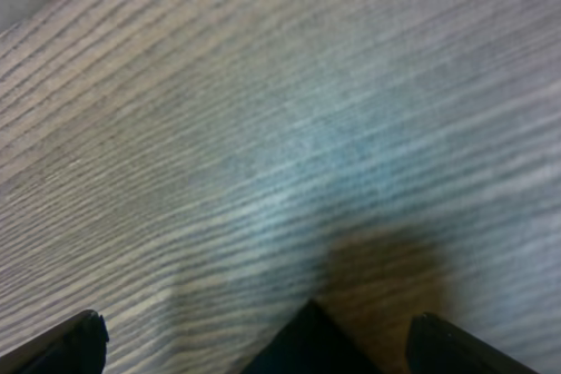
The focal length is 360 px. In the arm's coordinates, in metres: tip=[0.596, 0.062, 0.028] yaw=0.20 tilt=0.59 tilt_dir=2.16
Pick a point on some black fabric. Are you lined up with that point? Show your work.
Black fabric: pixel (312, 366)
Going straight down, the gripper lands at: (279, 308)
Gap right in the picture ≈ 0.012 m
Gap up in the picture ≈ -0.018 m
Picture right, in the arm's axes = (cos(yaw), sin(yaw)) = (cos(0.20), sin(0.20)) = (0.980, 0.199)
Picture up, in the arm's axes = (-sin(yaw), cos(yaw)) = (-0.199, 0.980)
Move = gap right × picture right + gap up × picture up = 0.012 × (0.980, 0.199) + (-0.018) × (-0.199, 0.980) = (0.015, -0.015) m
New position = tip + move = (0.596, 0.062) + (0.015, -0.015) = (0.611, 0.047) m
Distance to move = √(0.015² + (-0.015)²) = 0.021 m
Lined up (within 0.02 m)? 0.021 ≥ 0.02, so no
